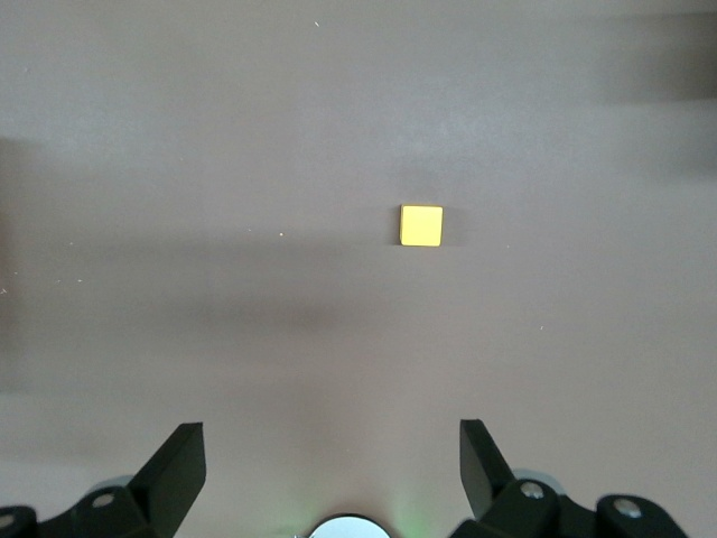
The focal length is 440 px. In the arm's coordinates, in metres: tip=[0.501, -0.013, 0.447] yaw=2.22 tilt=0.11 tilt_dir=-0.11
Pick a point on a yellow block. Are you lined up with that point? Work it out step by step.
Yellow block: pixel (421, 221)
Where the gripper would land: (374, 250)
Gap right in the image ≈ 0.061 m
Gap up in the image ≈ 0.044 m
Image right, in the arm's axes = (cos(yaw), sin(yaw)) = (cos(2.22), sin(2.22)) = (-0.605, 0.797)
Image up, in the arm's axes = (-sin(yaw), cos(yaw)) = (-0.797, -0.605)
Move = gap right × image right + gap up × image up = 0.061 × (-0.605, 0.797) + 0.044 × (-0.797, -0.605) = (-0.072, 0.022) m
Target = tip + move = (0.501, -0.013) + (-0.072, 0.022) = (0.429, 0.009) m
Length of the move = √((-0.072)² + 0.022²) = 0.075 m
Lined up (within 0.02 m)? 0.075 ≥ 0.02, so no
